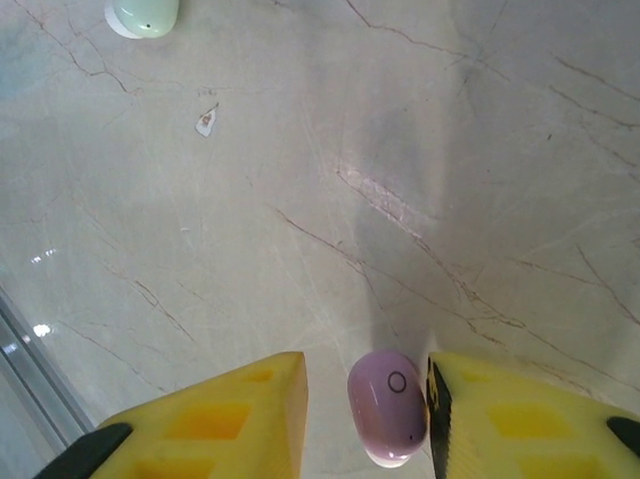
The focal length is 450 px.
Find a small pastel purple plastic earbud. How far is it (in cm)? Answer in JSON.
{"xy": [383, 385], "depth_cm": 9.0}
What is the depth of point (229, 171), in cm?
11.9
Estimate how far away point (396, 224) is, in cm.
9.4
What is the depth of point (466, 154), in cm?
8.3
